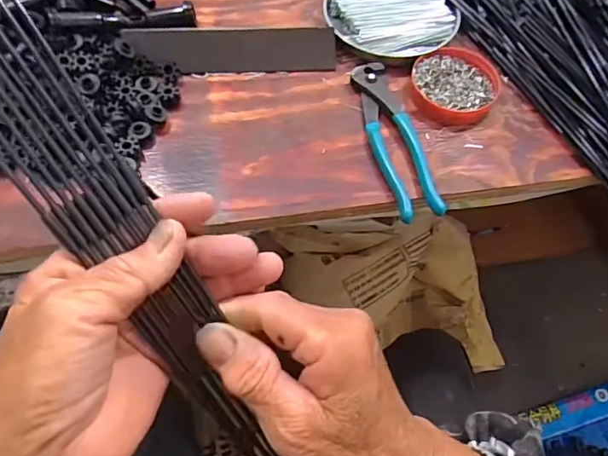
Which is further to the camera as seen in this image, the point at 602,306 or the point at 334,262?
the point at 602,306

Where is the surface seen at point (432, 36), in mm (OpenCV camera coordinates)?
(127, -188, 492)

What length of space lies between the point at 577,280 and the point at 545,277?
0.073 meters

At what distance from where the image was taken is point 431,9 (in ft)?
1.634

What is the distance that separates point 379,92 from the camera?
459 mm

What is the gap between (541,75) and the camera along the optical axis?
46.7 cm

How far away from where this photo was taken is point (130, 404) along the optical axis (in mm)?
221

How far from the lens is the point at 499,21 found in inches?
19.18

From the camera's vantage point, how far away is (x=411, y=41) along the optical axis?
492 millimetres

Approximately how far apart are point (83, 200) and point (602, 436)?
1.099 metres

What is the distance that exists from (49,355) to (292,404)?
0.097 m

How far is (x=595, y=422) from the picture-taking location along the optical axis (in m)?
0.978

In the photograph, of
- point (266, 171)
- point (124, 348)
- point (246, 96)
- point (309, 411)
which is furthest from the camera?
point (246, 96)

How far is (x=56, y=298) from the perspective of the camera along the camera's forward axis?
19.7cm

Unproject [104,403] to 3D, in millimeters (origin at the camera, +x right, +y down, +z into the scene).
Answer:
(-83, 73, 209)

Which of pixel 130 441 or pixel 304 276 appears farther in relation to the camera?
pixel 304 276

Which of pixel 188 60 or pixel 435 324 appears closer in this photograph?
pixel 188 60

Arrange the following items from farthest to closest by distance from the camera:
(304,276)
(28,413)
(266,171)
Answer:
1. (304,276)
2. (266,171)
3. (28,413)

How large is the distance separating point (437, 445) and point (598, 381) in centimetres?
96.3

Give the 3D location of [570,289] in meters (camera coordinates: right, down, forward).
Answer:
(0.605, 0.139, 1.101)

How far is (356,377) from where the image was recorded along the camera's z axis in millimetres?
213

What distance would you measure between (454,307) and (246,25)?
707 millimetres

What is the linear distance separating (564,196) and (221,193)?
96.6 centimetres
